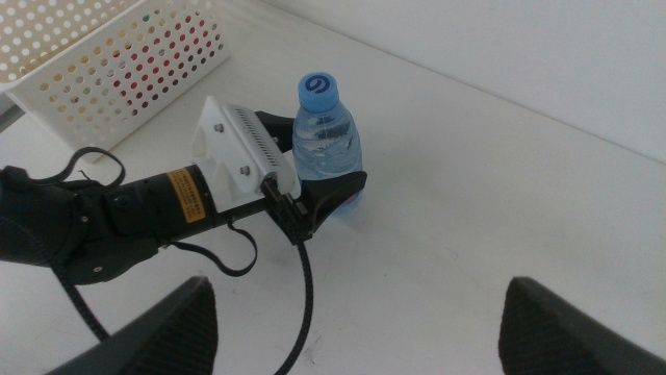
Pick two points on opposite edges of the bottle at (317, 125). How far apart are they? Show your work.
True size ≈ 5.2 cm
Edges: (293, 130), (353, 120)
Size in the image = √((353 − 293)² + (130 − 120)²) = 61 px
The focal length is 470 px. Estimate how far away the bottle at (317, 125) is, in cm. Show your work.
Depth = focal length × true size ÷ size in the image = 470 × 5.2 ÷ 61 = 40.1 cm
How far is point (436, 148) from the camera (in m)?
0.531
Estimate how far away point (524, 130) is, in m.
0.538
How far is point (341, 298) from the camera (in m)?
0.439
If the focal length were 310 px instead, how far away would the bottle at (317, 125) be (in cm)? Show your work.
Depth = focal length × true size ÷ size in the image = 310 × 5.2 ÷ 61 = 26.4 cm
